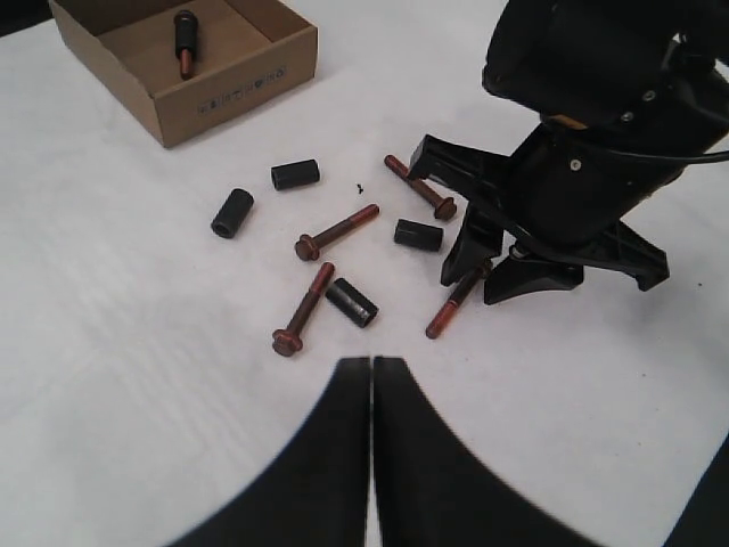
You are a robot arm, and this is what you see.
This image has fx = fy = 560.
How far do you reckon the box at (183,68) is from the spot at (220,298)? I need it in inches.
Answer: 8.2
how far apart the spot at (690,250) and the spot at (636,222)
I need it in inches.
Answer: 1.8
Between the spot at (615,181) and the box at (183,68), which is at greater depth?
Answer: box at (183,68)
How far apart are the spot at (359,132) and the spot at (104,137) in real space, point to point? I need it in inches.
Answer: 7.7
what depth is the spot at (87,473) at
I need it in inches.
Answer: 11.9
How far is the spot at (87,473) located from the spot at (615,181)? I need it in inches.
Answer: 12.0
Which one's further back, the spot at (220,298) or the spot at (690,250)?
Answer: spot at (690,250)
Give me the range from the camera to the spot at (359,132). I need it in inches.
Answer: 18.3
